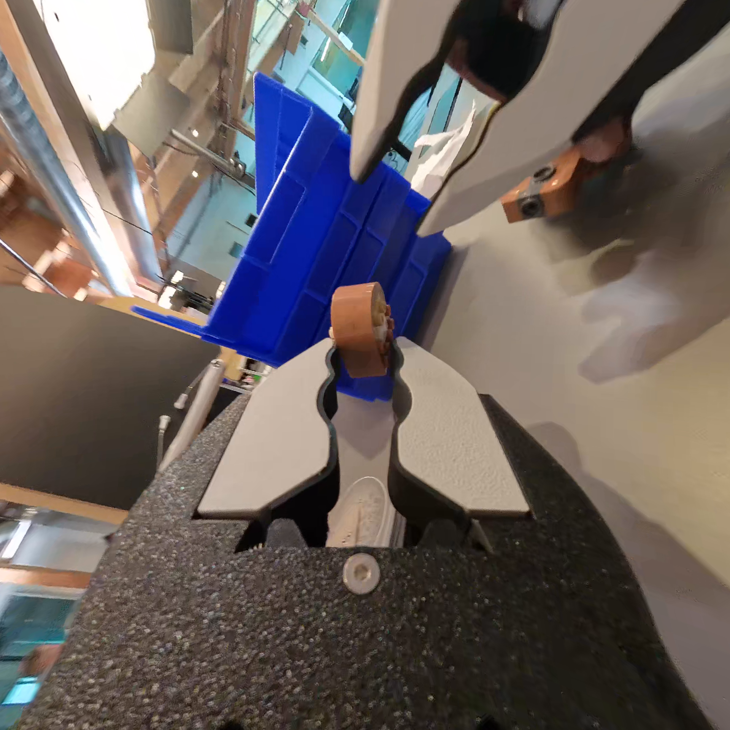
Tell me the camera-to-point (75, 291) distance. Approximately 449.7 centimeters
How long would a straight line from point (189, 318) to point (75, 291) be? Approximately 552.2 centimeters
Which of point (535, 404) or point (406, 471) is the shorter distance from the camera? Point (406, 471)
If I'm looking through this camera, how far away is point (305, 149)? Approximately 24.5 centimeters
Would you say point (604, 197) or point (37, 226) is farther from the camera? Point (37, 226)
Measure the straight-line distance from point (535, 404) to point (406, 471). Approximately 13.8 centimeters
